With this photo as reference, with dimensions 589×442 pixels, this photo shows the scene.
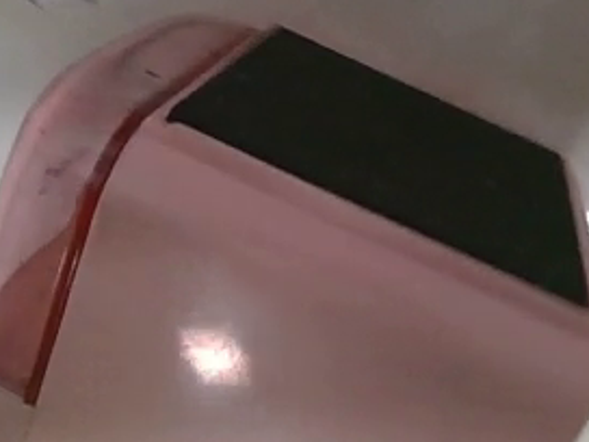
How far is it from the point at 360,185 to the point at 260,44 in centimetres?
3.6

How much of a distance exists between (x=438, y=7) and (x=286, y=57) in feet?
0.077

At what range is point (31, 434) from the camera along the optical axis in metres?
0.097

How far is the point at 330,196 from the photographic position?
0.089m

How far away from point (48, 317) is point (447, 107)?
0.064 metres

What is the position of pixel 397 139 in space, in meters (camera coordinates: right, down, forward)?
(0.013, -0.011, 0.109)

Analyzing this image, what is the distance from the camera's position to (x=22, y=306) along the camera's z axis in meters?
0.094

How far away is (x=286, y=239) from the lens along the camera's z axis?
0.085 metres

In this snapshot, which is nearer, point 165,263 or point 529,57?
point 165,263

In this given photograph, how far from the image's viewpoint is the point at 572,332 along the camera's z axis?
0.284 ft

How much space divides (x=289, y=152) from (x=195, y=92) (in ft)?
0.047

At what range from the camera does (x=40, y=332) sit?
9.3 cm

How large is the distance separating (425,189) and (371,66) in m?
0.033

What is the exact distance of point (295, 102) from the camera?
10.5cm

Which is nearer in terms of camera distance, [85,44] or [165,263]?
[165,263]

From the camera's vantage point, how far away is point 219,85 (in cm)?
10.2

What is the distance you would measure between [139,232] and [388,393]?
0.098 ft

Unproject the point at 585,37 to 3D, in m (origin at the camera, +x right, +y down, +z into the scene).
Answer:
(0.042, -0.026, 0.119)

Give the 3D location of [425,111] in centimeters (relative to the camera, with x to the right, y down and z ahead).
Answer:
(1.9, -1.6, 12.0)

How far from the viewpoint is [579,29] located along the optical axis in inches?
4.65

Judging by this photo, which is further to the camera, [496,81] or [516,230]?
[496,81]
